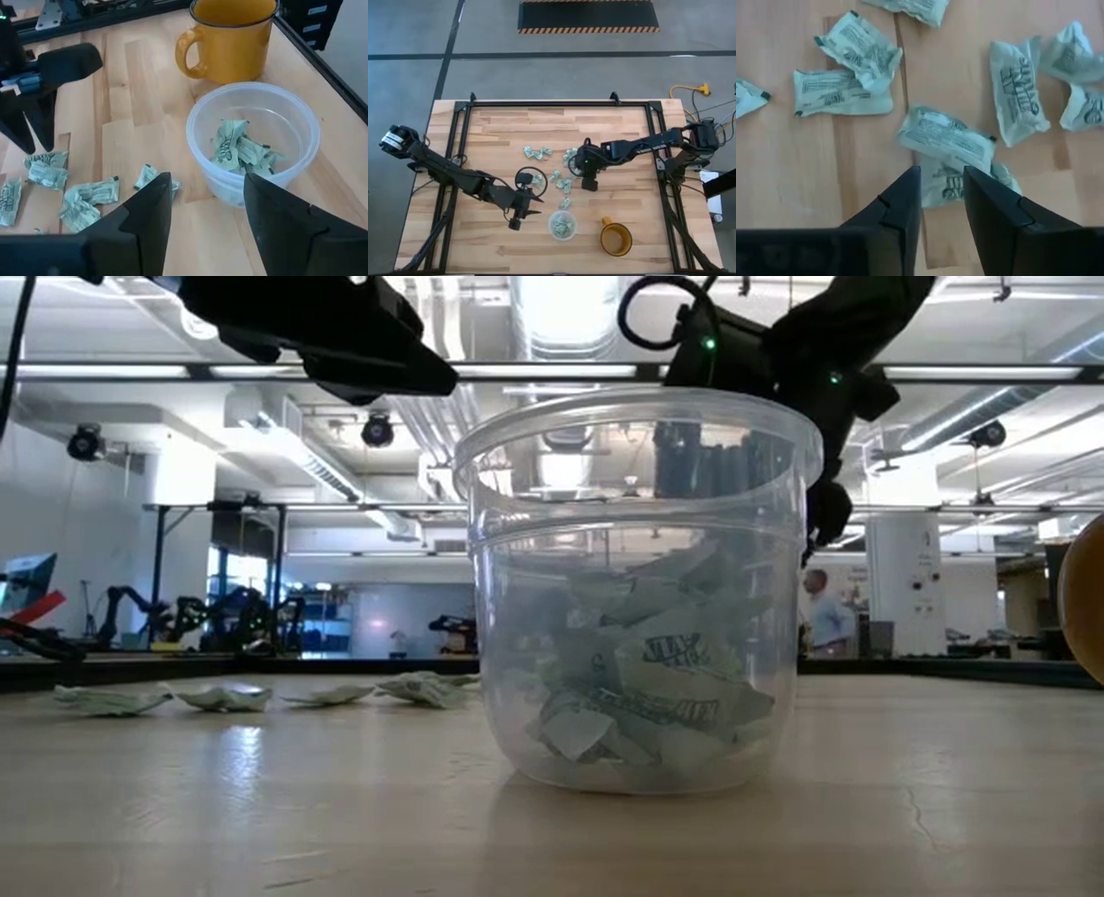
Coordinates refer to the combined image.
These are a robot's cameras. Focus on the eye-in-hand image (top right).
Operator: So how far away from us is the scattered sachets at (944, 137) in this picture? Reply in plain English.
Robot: In this image, the depth of the scattered sachets at (944, 137) is roughly 12.9cm.
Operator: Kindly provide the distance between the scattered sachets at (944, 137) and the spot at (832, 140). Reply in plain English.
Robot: Measured in 3D, the distance from the scattered sachets at (944, 137) to the spot at (832, 140) is 6.5cm.
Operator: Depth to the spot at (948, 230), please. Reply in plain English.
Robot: The depth of the spot at (948, 230) is 13.7cm.
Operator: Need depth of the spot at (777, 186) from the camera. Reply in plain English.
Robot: The camera is separated from the spot at (777, 186) by 14.5cm.
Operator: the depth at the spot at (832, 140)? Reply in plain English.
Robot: The spot at (832, 140) is at a depth of 14.5cm.
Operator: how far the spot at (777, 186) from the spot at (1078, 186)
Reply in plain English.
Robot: Measured point to point, the spot at (777, 186) and the spot at (1078, 186) are 16.9cm apart.
